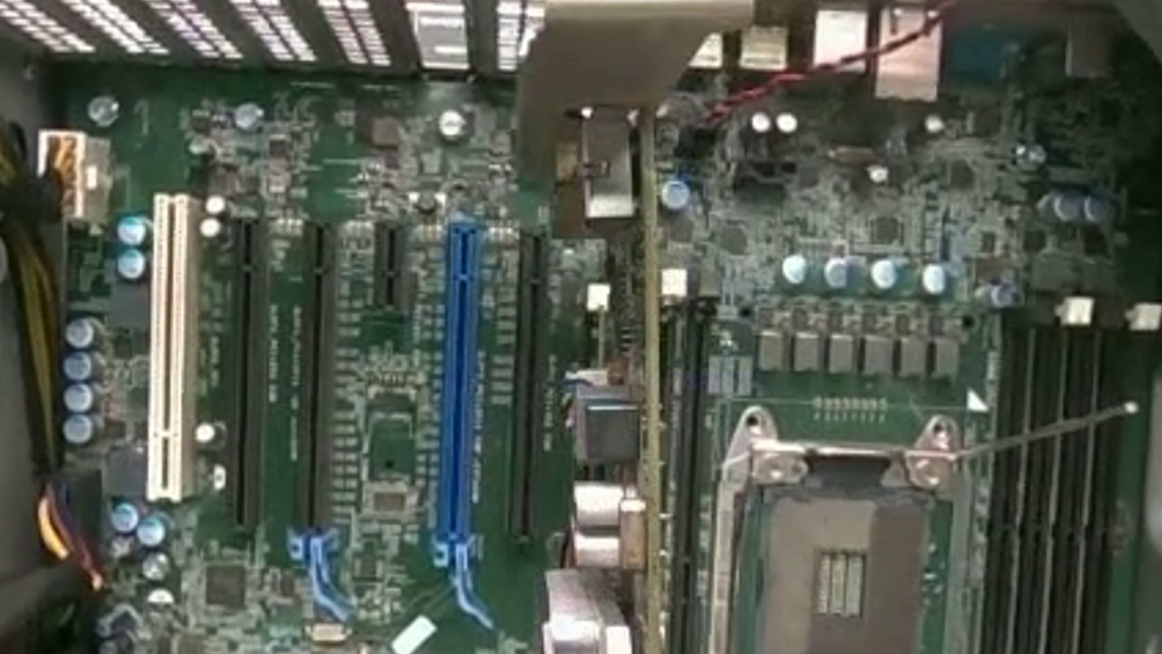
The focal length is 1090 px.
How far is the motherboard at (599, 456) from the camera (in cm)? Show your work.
Real size: about 30.7 cm
Opposite edges: (99, 479), (1139, 433)
Apparent size = sqrt((1139 - 99)^2 + (479 - 433)^2) = 1041 px
Depth = focal length * real size / apparent size = 1090 * 30.7 / 1041 = 32.1 cm
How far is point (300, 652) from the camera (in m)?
0.318
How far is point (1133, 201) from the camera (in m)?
0.318
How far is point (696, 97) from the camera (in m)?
0.312
